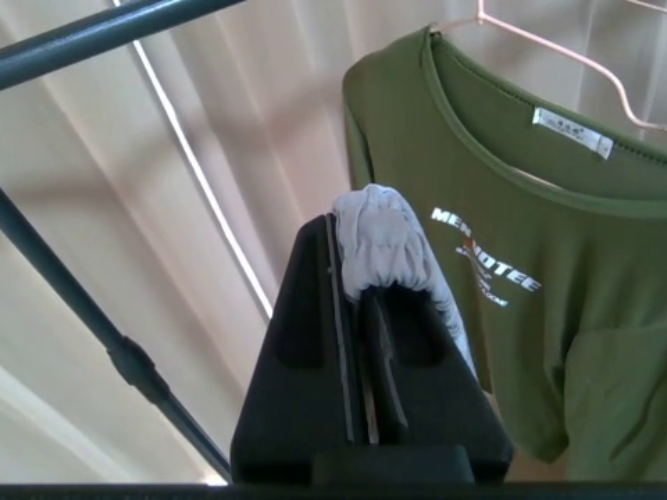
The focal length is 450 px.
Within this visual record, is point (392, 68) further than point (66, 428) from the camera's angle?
No

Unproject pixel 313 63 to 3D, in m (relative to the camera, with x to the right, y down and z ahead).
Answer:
(-0.025, -0.225, 0.544)

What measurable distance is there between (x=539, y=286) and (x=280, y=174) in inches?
15.22

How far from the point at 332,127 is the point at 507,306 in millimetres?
312

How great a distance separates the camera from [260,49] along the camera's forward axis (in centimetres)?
53.8

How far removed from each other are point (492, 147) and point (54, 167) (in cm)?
48.5

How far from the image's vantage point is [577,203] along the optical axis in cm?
34.0

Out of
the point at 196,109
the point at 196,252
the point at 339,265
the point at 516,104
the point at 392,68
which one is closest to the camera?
the point at 339,265

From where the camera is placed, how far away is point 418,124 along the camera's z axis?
421 mm

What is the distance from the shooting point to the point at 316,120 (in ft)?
1.966

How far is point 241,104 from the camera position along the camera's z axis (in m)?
0.570

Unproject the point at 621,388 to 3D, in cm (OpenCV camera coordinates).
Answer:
(23.8, 11.4, 38.5)

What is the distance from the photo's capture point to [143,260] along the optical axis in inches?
25.95

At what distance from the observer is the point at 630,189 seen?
0.303 m

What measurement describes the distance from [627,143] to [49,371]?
78.3 cm

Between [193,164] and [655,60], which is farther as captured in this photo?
[655,60]

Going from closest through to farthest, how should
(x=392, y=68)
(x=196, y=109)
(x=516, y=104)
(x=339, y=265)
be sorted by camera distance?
(x=339, y=265), (x=516, y=104), (x=392, y=68), (x=196, y=109)

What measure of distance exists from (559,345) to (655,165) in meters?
0.205

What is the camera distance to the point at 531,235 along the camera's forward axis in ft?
1.302

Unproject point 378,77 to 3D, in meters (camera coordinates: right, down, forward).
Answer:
(0.043, -0.166, 0.436)

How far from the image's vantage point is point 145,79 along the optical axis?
1.558 feet

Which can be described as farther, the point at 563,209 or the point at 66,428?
the point at 66,428

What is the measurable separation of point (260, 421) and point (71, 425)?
33.71 inches
